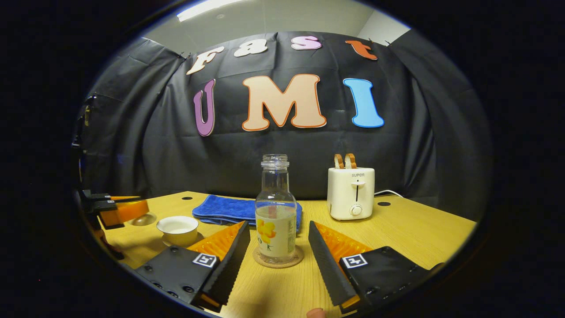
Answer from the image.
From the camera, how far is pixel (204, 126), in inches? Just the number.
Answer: 22.1
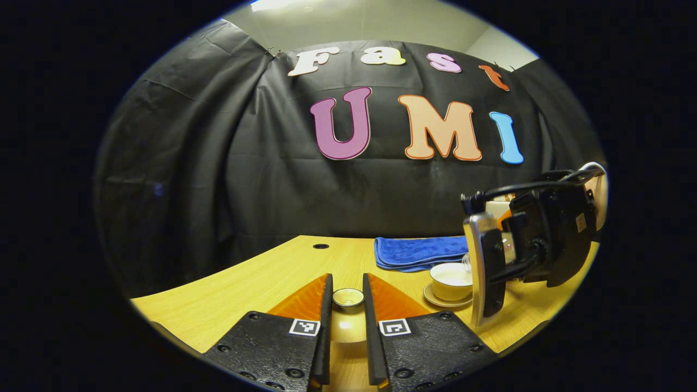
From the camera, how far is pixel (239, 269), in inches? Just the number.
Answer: 11.8
